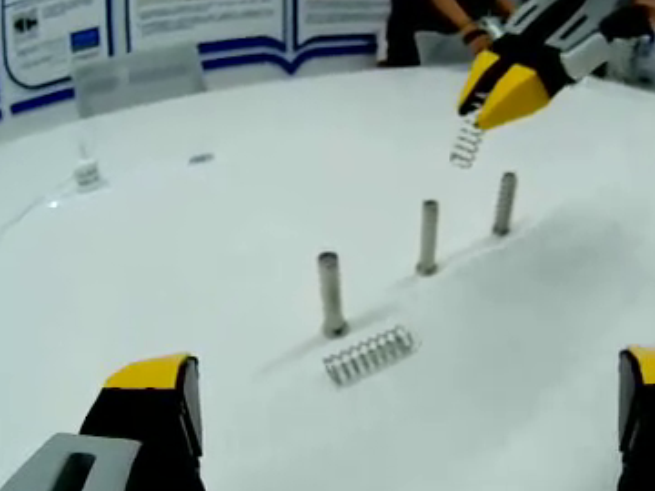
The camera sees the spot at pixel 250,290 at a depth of 28.5 centimetres.
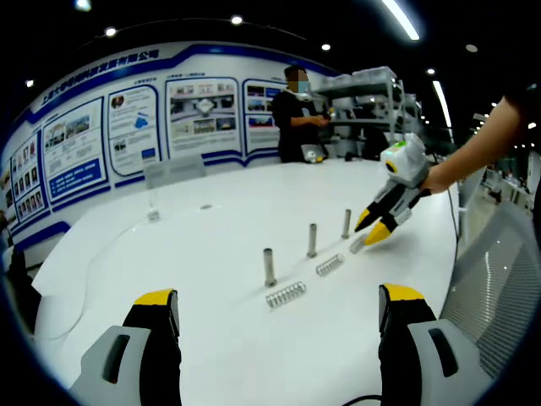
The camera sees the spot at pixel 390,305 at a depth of 7.0 centimetres.
